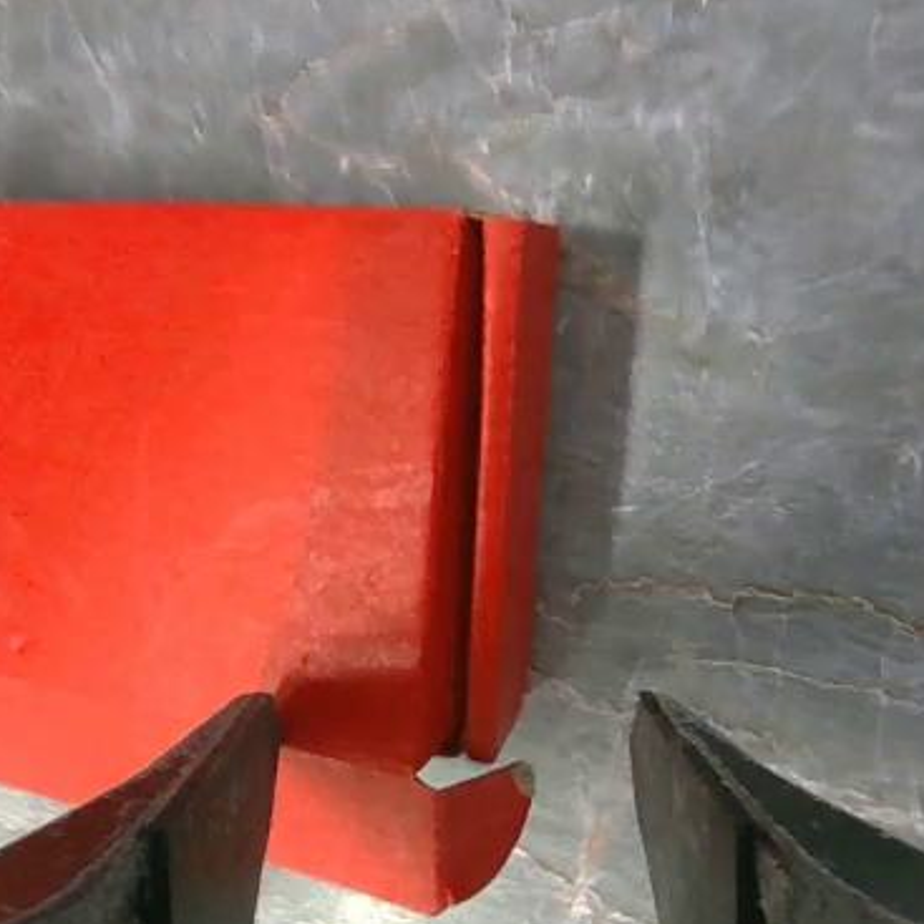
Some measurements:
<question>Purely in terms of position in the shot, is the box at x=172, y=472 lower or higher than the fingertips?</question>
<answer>higher</answer>
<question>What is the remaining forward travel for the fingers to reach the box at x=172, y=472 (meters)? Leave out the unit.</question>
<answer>0.031</answer>
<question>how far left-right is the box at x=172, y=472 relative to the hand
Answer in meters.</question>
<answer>left by 0.043</answer>
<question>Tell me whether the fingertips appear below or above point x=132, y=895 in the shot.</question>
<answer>above</answer>
